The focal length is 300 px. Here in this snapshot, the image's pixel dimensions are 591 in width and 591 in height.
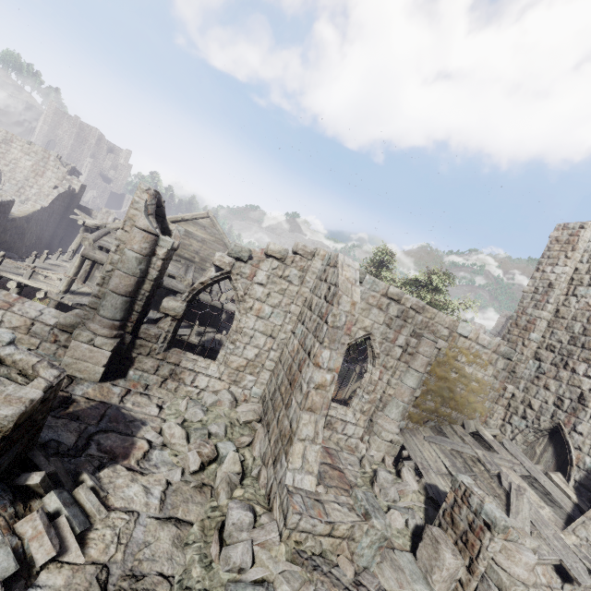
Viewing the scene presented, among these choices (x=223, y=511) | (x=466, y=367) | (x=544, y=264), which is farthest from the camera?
(x=544, y=264)

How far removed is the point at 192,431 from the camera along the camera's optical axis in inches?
278

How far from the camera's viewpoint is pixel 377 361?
1088 cm

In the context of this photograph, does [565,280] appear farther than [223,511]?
Yes

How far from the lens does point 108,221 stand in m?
29.7

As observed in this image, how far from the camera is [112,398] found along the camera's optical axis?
25.2 ft

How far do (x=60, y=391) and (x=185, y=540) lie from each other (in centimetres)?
464

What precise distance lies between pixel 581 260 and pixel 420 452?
10.1 m

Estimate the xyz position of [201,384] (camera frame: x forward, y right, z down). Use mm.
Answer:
(9430, -2991, 2844)

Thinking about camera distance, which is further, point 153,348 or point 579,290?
point 579,290

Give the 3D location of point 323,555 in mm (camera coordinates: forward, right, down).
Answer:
(5258, 501, 4625)

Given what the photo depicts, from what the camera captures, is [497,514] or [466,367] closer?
[497,514]

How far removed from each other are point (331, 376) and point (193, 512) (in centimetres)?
384

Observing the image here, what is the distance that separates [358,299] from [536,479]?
9040 mm

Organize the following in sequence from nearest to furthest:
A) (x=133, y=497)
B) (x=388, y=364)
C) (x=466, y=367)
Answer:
1. (x=133, y=497)
2. (x=388, y=364)
3. (x=466, y=367)

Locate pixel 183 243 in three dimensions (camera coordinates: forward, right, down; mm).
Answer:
(16562, -6289, -2924)

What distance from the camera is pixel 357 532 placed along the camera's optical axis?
18.2 ft

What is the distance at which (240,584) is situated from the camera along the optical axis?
14.4 feet

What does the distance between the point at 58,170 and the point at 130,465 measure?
3147 cm

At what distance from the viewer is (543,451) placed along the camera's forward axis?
10859 millimetres

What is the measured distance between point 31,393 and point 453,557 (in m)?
8.37

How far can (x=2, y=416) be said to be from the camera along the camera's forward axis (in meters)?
3.58

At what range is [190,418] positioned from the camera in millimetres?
7883
